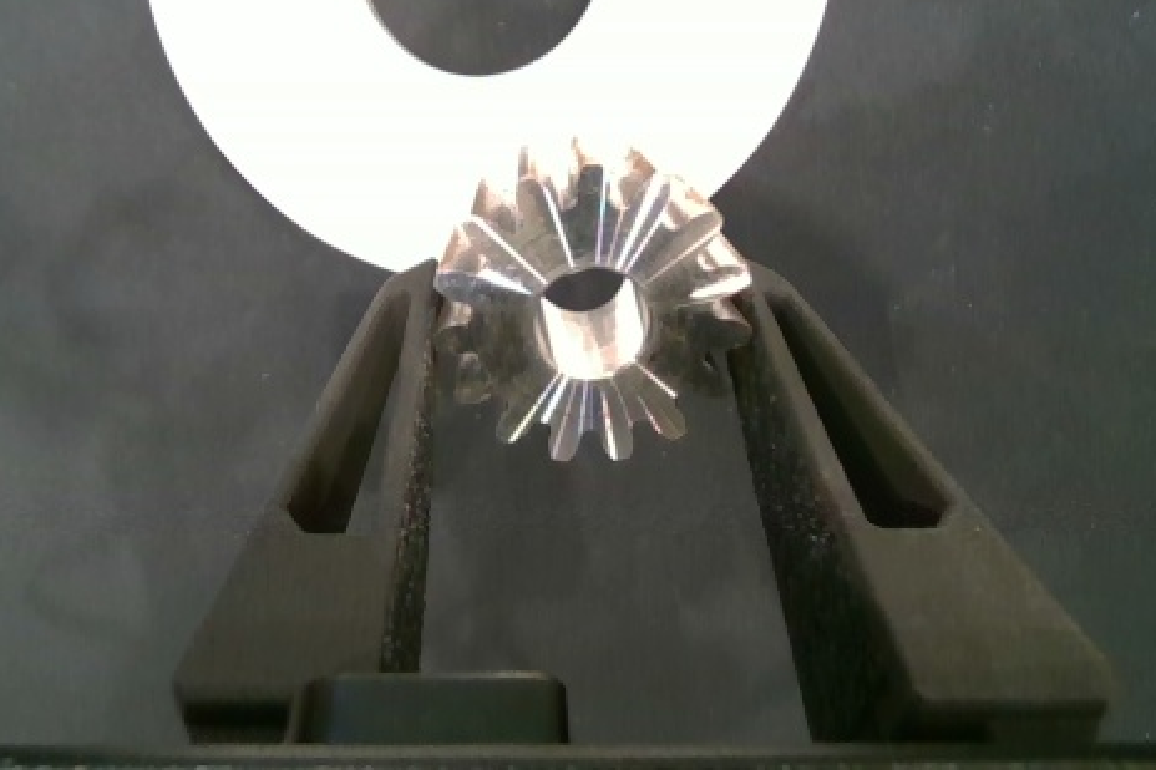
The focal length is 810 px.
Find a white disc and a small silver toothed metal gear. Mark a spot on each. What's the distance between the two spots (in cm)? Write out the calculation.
White disc: at (362, 135), depth: about 17.2 cm
Small silver toothed metal gear: at (584, 362), depth: about 11.0 cm
Gap in the image plane: about 6.1 cm
Depth gap = 17.2 - 11.0 = 6.2 cm
Straight-line distance = sqrt(gap in the image plane^2 + depth gap^2) = sqrt(6.1^2 + 6.2^2) = 8.7 cm
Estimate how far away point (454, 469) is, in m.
0.198
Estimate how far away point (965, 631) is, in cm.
6.7
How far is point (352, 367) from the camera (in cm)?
9.6
